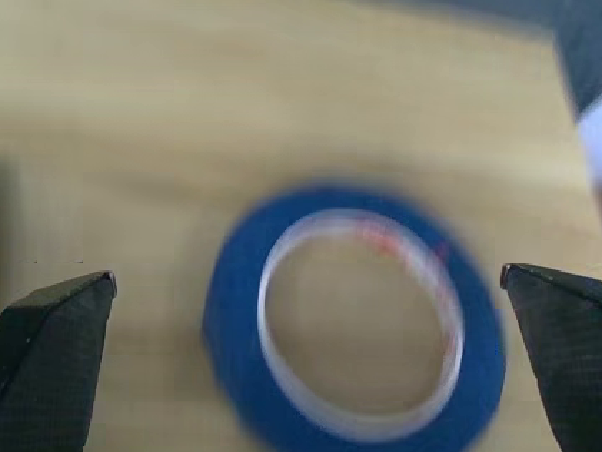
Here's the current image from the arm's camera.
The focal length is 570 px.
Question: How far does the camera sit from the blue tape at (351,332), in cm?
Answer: 21.1 cm

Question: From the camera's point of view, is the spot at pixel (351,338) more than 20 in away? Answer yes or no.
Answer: no

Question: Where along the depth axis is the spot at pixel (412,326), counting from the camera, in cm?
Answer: 22.0 cm

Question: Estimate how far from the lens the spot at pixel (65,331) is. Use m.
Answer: 0.079 m

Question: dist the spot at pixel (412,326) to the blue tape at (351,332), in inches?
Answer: 1.0 in

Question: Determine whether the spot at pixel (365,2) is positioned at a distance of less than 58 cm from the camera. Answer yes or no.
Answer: yes

